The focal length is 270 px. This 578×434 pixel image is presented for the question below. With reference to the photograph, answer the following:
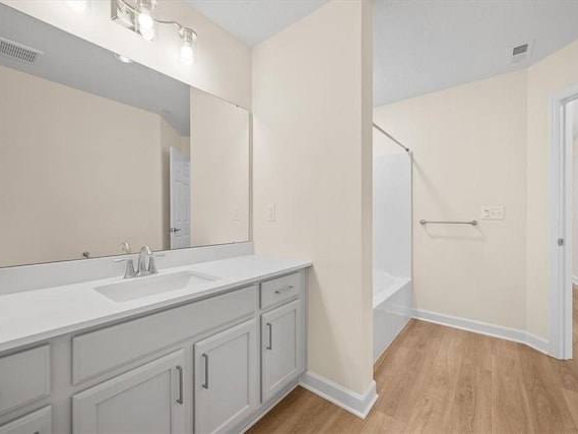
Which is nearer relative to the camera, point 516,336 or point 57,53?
point 57,53

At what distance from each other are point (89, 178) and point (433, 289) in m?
2.99

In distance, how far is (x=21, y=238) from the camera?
1.12 m

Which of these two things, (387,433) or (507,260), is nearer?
(387,433)

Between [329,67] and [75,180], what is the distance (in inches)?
58.0

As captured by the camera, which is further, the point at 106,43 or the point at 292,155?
the point at 292,155

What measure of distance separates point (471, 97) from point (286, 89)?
1905mm

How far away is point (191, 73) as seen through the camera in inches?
67.5

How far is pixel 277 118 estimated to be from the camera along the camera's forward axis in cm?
190

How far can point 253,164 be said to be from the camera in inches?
81.6

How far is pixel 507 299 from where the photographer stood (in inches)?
93.5

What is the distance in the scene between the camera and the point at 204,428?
113cm

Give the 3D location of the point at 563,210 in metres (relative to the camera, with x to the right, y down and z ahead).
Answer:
(2.10, -0.05, 2.02)

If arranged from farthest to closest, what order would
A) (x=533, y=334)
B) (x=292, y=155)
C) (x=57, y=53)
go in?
(x=533, y=334), (x=292, y=155), (x=57, y=53)

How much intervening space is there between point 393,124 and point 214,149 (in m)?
2.08

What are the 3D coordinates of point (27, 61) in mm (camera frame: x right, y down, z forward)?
(-1095, -653, 1152)

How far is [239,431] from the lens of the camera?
1353mm

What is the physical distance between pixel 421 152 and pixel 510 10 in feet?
4.30

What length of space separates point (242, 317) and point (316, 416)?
2.41 feet

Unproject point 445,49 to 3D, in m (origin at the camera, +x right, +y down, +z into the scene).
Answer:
(1.20, -1.29, 2.04)

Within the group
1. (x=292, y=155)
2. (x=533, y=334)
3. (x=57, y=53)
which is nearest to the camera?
(x=57, y=53)

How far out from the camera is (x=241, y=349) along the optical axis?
1.31 metres

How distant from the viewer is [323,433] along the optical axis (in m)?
1.36
